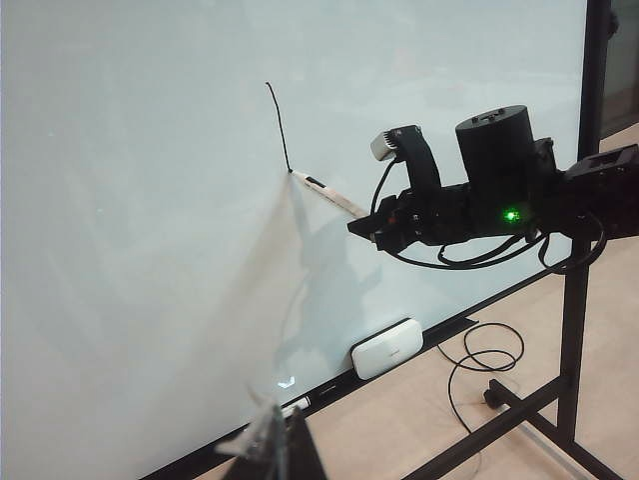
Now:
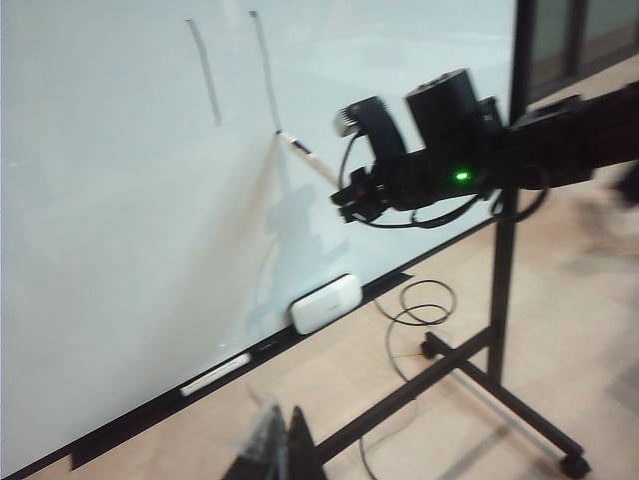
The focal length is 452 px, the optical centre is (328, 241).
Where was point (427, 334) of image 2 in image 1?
[492, 382]
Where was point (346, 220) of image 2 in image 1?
moved
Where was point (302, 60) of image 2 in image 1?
[365, 112]
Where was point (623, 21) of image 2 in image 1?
out of view
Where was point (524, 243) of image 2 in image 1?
[597, 287]
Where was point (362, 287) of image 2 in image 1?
[424, 332]
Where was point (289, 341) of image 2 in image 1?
[349, 386]
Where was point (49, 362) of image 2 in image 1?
[124, 398]
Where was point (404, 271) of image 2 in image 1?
[468, 316]
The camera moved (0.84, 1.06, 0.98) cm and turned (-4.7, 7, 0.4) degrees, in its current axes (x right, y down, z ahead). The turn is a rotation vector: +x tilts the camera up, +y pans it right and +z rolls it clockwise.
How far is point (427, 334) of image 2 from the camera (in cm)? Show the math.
Match in image 1: (492, 382)
Lens distortion: small
Without the rotation = (492, 382) rotated by (4.7, -7, -0.4) degrees = (430, 337)
Disparity in x = 430 - 427 = 3 px, too small to triangulate
Depth ≈ 149.3 cm
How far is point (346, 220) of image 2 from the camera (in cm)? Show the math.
Match in image 1: it moved, so can't triangulate
Depth ≈ 49.1 cm
